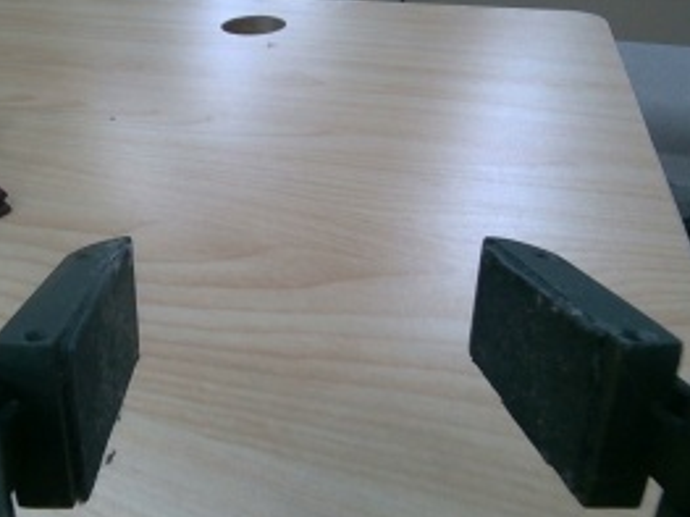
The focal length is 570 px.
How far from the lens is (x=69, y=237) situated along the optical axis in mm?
213

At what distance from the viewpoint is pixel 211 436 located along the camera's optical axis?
150 mm

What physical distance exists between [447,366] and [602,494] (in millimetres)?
98

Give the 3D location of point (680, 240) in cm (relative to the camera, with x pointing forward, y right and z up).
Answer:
(23.2, 12.4, 0.7)

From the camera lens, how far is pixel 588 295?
83 millimetres

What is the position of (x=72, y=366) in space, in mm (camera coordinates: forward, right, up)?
(65, -33, -13)

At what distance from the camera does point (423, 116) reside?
309 millimetres

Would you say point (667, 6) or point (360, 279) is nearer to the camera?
point (360, 279)

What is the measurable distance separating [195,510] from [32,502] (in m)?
0.07

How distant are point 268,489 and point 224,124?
206 mm

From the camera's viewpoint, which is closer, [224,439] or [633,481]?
[633,481]

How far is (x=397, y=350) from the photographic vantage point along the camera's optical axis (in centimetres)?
17.9

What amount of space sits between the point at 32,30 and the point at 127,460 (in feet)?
1.32

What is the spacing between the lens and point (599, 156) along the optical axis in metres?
0.28

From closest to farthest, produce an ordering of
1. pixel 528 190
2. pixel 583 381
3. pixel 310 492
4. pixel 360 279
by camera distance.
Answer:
pixel 583 381, pixel 310 492, pixel 360 279, pixel 528 190

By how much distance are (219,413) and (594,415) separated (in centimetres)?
10.6

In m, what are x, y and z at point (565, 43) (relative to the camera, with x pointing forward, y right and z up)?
(0.404, 0.146, 0.145)

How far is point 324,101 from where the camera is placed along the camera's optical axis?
1.050 ft

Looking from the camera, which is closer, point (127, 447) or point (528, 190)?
point (127, 447)

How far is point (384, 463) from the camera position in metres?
0.15

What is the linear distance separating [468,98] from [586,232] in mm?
127

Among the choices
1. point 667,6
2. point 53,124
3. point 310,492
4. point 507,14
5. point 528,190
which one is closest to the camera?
point 310,492

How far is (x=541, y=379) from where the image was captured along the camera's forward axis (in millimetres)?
86
